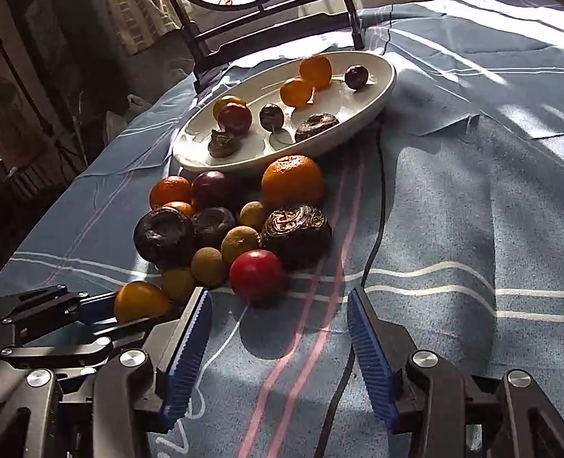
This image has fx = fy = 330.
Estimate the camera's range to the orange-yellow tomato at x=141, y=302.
186 mm
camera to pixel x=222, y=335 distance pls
183 mm
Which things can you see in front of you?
I can see a pile of red, orange, green and dark round produce, a white plate with more of it, a blue striped cloth, a dark chair back and my gripper's fingers.
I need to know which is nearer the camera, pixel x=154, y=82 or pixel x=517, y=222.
pixel x=517, y=222
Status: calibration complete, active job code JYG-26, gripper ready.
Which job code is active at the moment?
The active job code is JYG-26.
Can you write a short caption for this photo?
Colorful tomatoes and dark, wrinkled round items sit in sunlight on a blue cloth, between a gripper and a white plate.
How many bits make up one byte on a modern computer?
Eight bits
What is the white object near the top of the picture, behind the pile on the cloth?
An oval plate
